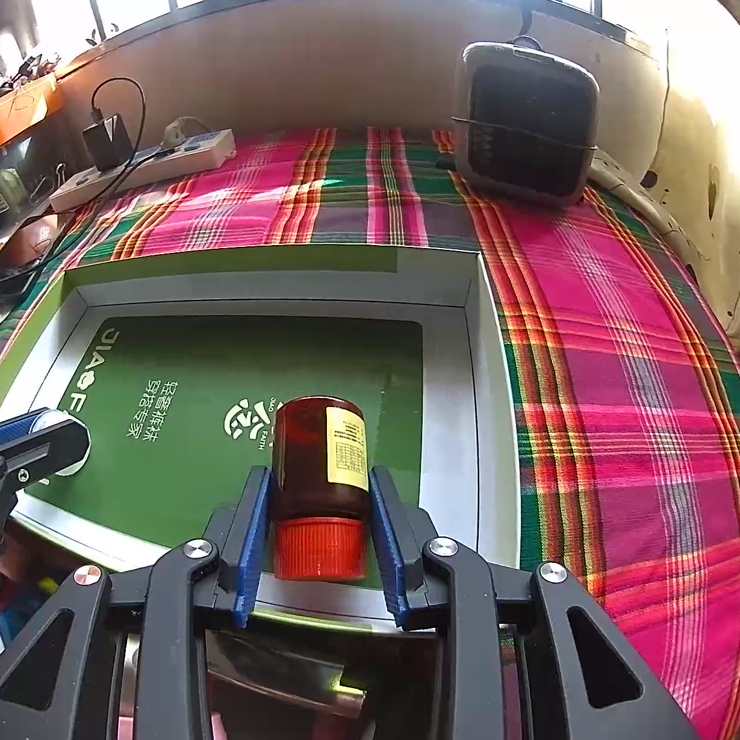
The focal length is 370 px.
To place the red-capped bottle at the power strip, which direction across the image would it travel, left or right? left
The power strip is the target. Does the red-capped bottle need to go farther from the camera or closer to it to reach it? Answer with one word. farther
With an aperture of 2 inches, is the gripper too narrow for the red-capped bottle? no
On screen, must the power strip move down or up to reach the red-capped bottle? down
